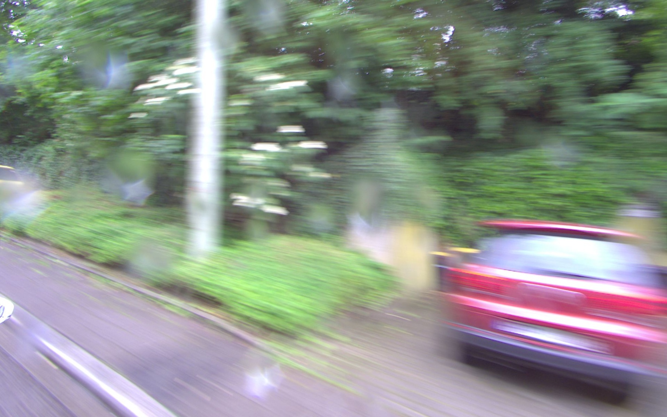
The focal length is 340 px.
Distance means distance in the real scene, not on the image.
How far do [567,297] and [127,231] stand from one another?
6.21 metres

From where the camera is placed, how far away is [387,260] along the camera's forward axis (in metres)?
6.15

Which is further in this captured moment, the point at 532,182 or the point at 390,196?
the point at 532,182

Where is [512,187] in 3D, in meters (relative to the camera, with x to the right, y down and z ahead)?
(4.13, -0.69, 7.99)

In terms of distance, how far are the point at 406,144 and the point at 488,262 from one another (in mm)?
4223

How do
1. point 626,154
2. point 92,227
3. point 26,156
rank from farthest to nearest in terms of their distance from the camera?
point 26,156, point 626,154, point 92,227

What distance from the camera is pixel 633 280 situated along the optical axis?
2.79 meters

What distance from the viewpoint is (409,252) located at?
6.89 metres

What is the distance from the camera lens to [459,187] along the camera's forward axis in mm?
8660

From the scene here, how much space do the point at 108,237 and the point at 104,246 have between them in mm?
380

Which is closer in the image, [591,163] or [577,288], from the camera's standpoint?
[577,288]

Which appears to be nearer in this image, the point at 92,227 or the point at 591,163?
the point at 92,227

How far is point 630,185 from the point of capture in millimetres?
6994

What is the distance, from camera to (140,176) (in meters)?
8.83

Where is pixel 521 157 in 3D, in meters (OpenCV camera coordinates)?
(4.38, -1.36, 8.06)

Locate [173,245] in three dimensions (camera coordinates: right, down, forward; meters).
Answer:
(-2.39, 0.40, 5.06)

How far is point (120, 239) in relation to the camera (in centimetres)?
556

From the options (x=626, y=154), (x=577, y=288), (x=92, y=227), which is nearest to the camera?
(x=577, y=288)

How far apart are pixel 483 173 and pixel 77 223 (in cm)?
873

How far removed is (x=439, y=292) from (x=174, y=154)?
6.65 m

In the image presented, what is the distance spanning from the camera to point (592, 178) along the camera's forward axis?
7.26 m

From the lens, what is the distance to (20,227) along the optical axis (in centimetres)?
674

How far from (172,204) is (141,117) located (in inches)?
175
